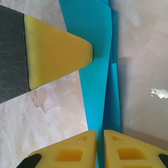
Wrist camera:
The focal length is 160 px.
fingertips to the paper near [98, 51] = 56 mm
